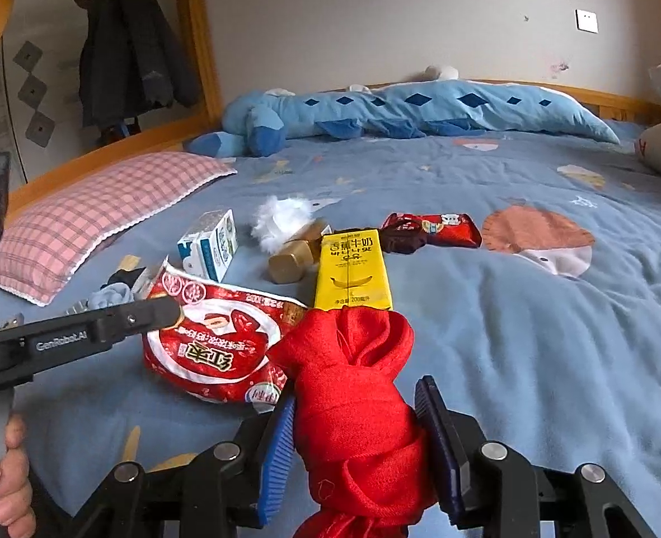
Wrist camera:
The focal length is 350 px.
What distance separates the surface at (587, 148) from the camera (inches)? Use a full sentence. The estimated depth of the surface at (587, 148) from the camera is 28.7in.
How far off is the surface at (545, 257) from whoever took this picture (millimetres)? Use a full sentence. The z-distance from the camera to the surface at (545, 257) is 295mm.
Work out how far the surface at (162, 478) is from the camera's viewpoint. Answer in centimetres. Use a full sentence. The camera is separated from the surface at (162, 478) by 6.6cm.
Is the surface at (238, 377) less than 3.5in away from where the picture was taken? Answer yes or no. No.
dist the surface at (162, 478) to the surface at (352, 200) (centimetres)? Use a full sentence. As the crow flies, the surface at (162, 478) to the surface at (352, 200) is 48.4cm.
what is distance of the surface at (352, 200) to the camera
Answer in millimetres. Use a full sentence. Looking through the camera, the surface at (352, 200) is about 518mm away.
